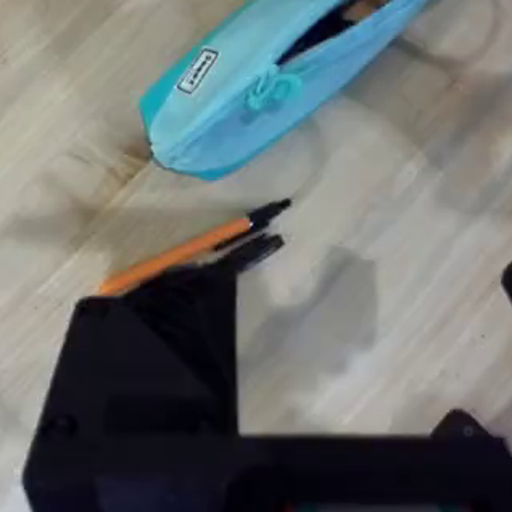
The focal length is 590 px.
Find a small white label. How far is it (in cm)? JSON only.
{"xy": [202, 65], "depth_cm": 37.2}
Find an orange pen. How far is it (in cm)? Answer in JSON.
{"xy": [216, 239], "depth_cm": 40.9}
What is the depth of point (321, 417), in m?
0.42
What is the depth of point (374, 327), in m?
0.43
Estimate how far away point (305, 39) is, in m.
0.37
